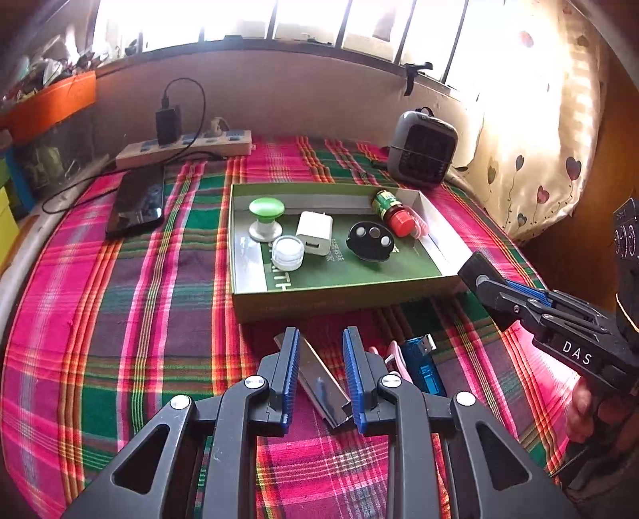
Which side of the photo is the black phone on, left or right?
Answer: left
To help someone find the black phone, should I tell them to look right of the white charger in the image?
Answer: no
